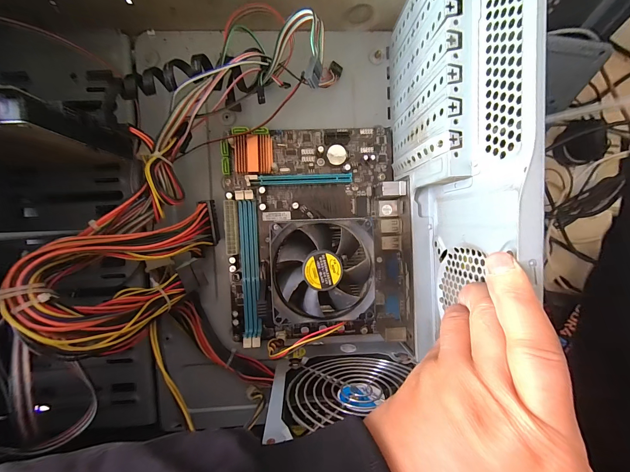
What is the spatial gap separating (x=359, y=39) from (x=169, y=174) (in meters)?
0.227

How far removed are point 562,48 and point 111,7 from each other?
1.578 ft

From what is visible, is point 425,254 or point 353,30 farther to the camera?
point 353,30

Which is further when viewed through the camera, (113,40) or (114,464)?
(113,40)

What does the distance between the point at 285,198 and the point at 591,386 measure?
32.1 cm

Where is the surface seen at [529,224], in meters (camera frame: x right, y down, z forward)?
(0.099, -0.005, 0.131)

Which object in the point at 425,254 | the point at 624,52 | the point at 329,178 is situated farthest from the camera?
the point at 624,52

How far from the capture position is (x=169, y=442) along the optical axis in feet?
0.395

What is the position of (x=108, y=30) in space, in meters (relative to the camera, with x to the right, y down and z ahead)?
(-0.191, -0.189, 0.258)

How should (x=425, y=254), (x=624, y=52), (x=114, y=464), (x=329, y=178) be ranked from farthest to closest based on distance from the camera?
(x=624, y=52) → (x=329, y=178) → (x=425, y=254) → (x=114, y=464)

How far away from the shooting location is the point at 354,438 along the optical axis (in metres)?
0.129

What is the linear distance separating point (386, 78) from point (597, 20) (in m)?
0.269

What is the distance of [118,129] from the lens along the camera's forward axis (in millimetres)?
218

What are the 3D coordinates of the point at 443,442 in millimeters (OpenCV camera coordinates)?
(53, 85, 116)

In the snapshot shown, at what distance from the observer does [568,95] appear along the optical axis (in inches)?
14.91

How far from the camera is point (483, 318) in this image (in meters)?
0.136

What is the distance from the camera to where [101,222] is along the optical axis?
0.198 metres

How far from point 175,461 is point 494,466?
12.1cm

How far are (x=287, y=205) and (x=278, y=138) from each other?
0.217 ft

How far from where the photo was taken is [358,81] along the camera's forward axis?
11.31 inches

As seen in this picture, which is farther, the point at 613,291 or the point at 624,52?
the point at 624,52

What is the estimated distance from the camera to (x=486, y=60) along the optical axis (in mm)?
165

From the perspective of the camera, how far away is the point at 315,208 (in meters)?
0.283
